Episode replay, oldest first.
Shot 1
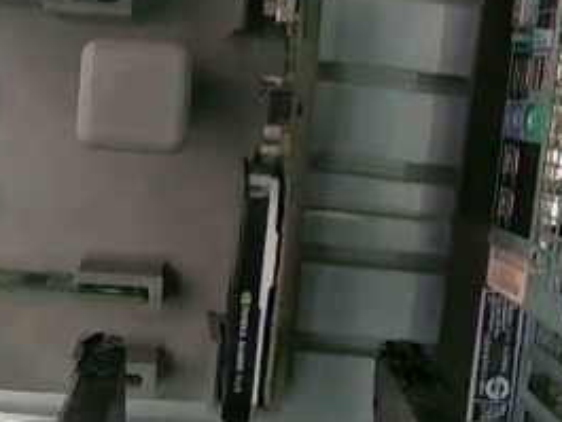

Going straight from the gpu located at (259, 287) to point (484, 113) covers 132 mm.
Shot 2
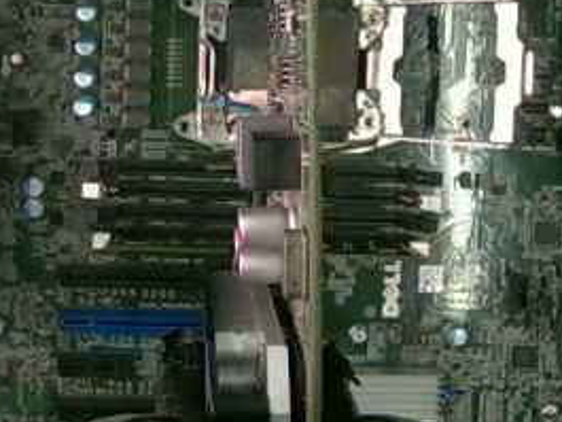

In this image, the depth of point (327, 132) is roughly 377 mm.
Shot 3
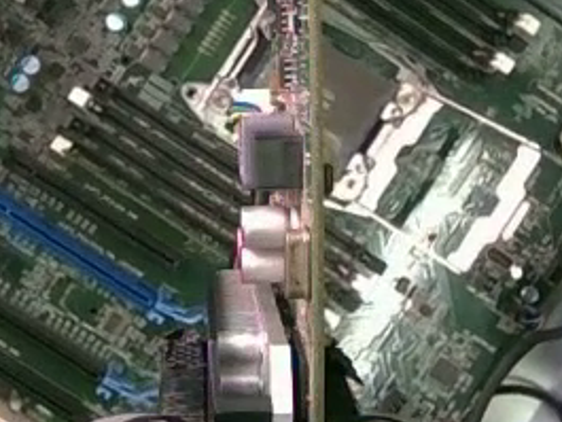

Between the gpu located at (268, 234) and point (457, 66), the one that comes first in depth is the gpu located at (268, 234).
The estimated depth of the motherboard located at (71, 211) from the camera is 368 mm.
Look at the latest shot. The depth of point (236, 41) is 366 mm.
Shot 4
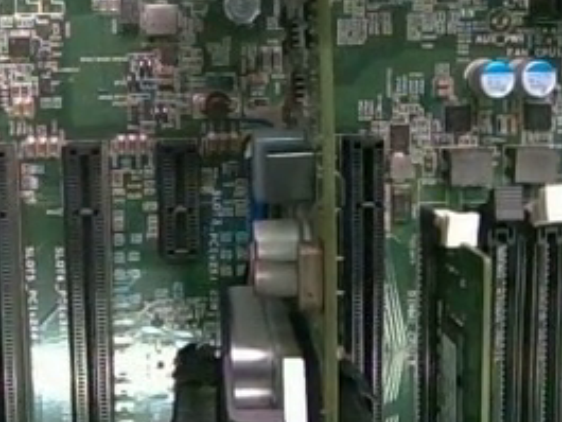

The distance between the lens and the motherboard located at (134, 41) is 182 mm.
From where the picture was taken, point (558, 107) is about 197 mm away.
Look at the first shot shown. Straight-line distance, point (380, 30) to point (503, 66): 54 mm.
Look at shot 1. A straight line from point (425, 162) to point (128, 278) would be 139 mm long.
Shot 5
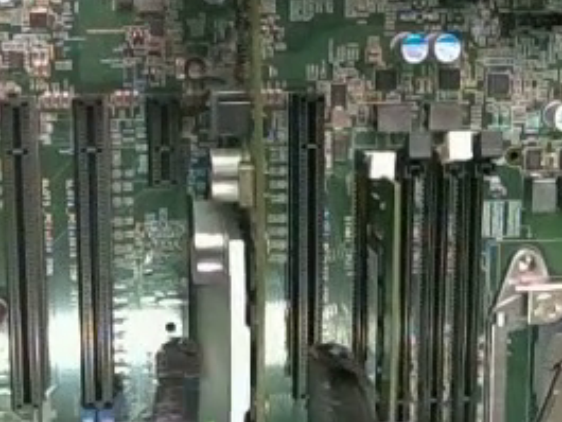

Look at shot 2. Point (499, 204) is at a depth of 392 mm.
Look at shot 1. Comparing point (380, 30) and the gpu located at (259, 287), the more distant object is point (380, 30).
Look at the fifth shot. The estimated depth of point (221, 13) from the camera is 233 mm.
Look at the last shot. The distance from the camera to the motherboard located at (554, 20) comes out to 235 mm.
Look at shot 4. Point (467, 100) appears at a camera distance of 194 mm.
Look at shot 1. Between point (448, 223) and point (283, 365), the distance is 98 mm.
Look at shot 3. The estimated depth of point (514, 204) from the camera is 338 mm.
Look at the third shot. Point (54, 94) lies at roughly 361 mm from the camera.
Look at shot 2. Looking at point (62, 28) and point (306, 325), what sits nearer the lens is point (306, 325).
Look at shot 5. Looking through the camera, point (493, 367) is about 265 mm away.
